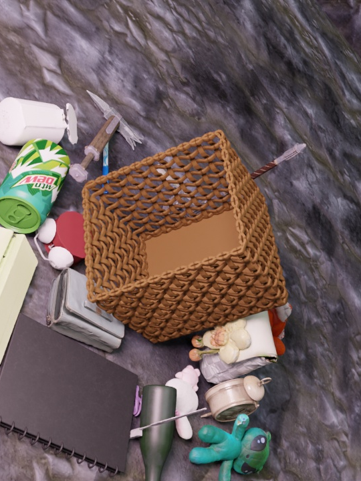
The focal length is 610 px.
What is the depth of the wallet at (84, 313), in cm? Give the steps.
Edge pixels: (50, 293), (124, 326)
Physical size across the view ≈ 12.8 cm
Size in pixels = √((124 − 50)² + (326 − 293)²) = 81 px
Depth = focal length × physical size / size in pixels = 610 × 12.8 / 81 = 96.4 cm
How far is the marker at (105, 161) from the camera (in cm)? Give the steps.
Edge pixels: (105, 144), (105, 175)
Physical size across the view ≈ 6.0 cm
Size in pixels = 175 − 144 = 31 px
Depth = focal length × physical size / size in pixels = 610 × 6.0 / 31 = 118.1 cm
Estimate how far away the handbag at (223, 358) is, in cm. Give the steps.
Edge pixels: (189, 358), (272, 329)
Physical size across the view ≈ 15.5 cm
Size in pixels = √((272 − 189)² + (358 − 329)²) = 88 px
Depth = focal length × physical size / size in pixels = 610 × 15.5 / 88 = 107.4 cm
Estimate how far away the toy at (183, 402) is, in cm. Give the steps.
Edge pixels: (187, 365), (182, 438)
Physical size across the view ≈ 12.5 cm
Size in pixels = √((187 − 182)² + (438 − 365)²) = 73 px
Depth = focal length × physical size / size in pixels = 610 × 12.5 / 73 = 104.5 cm
